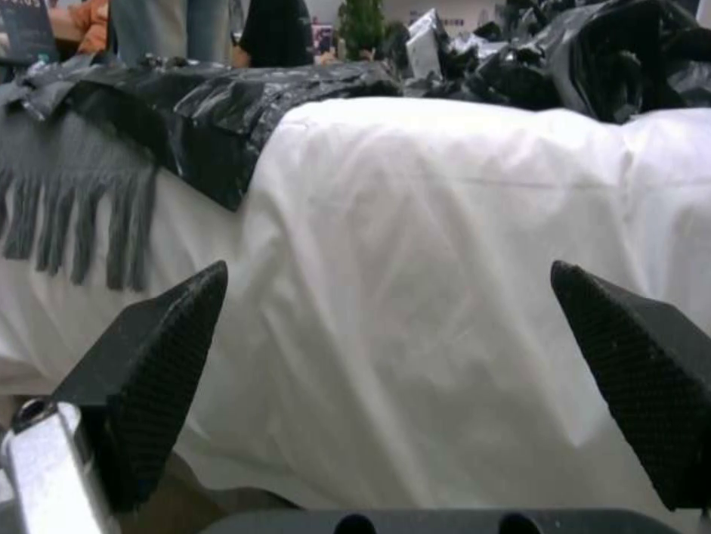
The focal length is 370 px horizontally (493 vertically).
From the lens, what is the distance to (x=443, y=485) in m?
0.25

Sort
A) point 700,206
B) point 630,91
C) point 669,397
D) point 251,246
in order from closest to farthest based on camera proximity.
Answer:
1. point 669,397
2. point 700,206
3. point 251,246
4. point 630,91

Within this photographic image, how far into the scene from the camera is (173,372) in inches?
3.45

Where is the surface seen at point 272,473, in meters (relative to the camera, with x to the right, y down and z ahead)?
(-0.073, 0.136, 0.319)

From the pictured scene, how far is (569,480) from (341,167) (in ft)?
0.68

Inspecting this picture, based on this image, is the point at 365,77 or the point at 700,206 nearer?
the point at 700,206

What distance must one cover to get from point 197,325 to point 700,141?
27.3 centimetres

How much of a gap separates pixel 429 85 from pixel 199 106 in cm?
38.5

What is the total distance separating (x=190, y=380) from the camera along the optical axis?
9.6cm

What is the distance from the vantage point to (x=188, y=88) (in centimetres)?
31.8

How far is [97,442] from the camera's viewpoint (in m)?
0.07

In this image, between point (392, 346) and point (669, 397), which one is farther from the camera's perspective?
point (392, 346)

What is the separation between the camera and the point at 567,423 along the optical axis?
0.21m

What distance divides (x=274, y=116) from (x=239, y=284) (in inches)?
4.03

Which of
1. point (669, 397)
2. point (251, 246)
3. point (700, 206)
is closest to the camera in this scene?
point (669, 397)

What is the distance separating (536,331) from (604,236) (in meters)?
0.06

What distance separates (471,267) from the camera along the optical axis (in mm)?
230

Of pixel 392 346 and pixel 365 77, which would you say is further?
pixel 365 77

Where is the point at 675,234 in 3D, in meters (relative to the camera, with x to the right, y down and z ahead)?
(0.174, -0.013, 0.196)

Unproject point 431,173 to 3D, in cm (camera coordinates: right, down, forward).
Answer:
(5.0, -4.6, 24.1)

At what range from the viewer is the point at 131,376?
2.84 inches

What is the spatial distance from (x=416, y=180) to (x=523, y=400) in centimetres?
12.3

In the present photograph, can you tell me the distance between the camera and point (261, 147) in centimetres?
28.1
